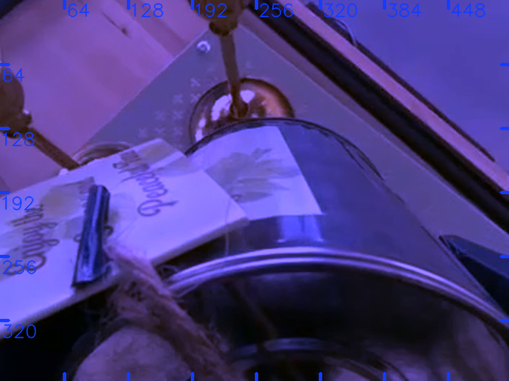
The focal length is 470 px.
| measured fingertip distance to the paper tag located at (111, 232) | 2 inches |
